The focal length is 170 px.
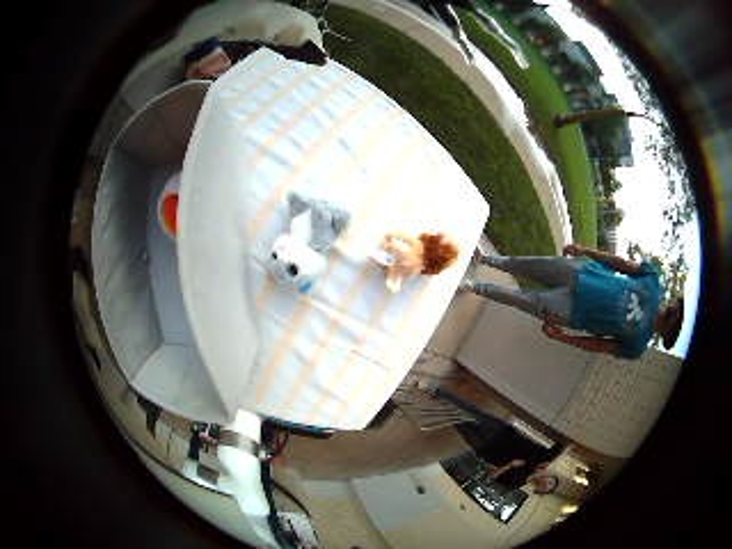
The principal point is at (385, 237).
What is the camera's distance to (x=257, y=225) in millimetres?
221

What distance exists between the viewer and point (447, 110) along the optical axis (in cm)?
120.6

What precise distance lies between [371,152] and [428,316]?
1.178 feet

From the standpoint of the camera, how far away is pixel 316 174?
24.9 cm

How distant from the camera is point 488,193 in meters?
1.455

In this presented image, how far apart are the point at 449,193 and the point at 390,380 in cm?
45.4

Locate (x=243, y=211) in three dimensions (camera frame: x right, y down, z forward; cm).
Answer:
(-19.7, -5.8, 19.8)

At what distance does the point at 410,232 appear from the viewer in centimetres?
32.7

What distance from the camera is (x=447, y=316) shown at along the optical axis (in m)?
1.374

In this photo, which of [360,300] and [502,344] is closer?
[360,300]

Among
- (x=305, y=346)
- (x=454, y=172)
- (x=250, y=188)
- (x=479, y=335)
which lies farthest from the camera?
(x=479, y=335)

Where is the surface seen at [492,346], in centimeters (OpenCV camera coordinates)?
(101.0, 85.8, 126.0)

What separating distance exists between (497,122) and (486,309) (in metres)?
2.189

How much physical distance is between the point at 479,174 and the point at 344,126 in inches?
62.39

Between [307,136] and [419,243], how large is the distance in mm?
260

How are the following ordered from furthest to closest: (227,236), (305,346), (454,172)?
(454,172), (305,346), (227,236)

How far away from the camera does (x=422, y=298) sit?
1.160 ft

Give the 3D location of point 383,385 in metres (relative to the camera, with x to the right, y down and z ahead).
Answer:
(0.003, 0.310, 0.336)

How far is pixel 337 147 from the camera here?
25.6 cm

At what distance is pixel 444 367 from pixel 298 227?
1874 millimetres

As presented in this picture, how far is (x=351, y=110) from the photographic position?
0.837 ft

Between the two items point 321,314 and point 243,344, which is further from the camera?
point 321,314
